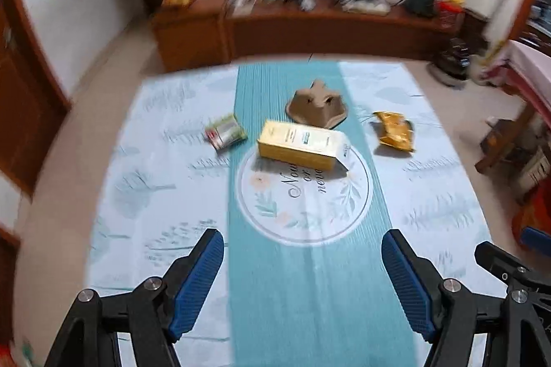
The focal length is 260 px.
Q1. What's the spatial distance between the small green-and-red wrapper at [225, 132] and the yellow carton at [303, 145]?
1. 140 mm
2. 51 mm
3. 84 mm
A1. 1

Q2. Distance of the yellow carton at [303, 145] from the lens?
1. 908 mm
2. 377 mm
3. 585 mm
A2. 2

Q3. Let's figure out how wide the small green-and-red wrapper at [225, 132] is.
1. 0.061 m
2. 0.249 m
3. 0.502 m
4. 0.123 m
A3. 1

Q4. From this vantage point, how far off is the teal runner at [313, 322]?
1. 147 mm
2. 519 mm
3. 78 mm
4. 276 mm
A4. 4

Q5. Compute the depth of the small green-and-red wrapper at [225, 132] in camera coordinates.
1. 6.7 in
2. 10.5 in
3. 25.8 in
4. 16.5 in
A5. 4

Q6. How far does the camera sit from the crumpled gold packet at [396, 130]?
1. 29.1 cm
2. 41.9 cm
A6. 2

